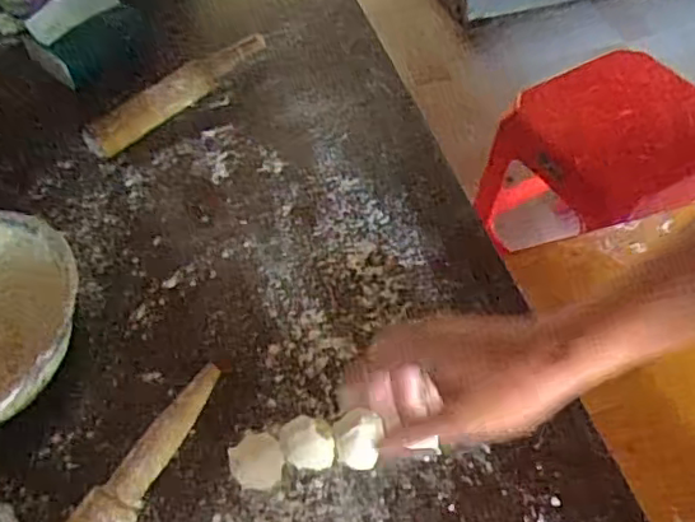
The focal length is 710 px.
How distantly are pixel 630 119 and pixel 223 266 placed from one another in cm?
71.9

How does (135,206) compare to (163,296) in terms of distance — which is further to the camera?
(135,206)

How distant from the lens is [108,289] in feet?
2.19

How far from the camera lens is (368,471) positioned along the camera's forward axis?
21.49 inches

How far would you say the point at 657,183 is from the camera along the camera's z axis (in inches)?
43.46

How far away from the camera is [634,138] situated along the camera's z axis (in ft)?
3.56

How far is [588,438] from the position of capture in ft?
1.80

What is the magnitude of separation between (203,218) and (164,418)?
24.3cm

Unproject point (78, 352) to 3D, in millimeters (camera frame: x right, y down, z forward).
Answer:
(-236, 80, 625)

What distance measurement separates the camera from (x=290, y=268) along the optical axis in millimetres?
675

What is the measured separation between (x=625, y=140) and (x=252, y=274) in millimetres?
684

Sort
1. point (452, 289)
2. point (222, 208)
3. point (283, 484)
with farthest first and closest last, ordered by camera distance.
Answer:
point (222, 208), point (452, 289), point (283, 484)

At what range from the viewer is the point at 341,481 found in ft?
1.78

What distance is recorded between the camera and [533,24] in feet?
6.63

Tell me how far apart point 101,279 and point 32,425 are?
0.496 feet

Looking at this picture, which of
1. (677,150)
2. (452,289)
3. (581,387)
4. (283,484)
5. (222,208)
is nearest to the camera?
(581,387)

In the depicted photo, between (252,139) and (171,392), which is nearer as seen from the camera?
(171,392)

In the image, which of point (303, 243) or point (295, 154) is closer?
point (303, 243)

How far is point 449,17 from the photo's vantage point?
191.7 centimetres

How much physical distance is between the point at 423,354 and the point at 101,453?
29.8cm

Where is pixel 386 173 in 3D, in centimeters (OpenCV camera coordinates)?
(4.1, -9.1, 74.9)

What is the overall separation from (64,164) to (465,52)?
4.450 feet

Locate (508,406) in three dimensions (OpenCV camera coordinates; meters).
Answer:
(0.090, 0.081, 0.398)
